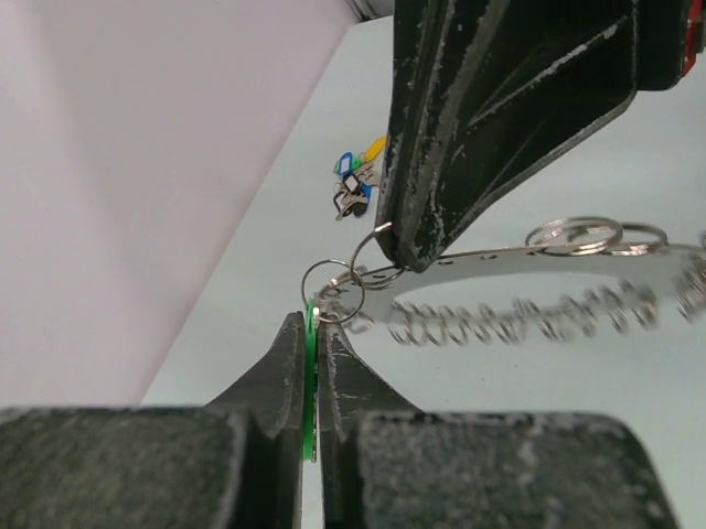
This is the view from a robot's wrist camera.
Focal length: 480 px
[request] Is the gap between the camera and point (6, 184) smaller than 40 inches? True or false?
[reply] true
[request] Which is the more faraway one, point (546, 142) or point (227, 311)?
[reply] point (227, 311)
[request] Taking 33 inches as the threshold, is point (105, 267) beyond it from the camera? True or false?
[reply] false
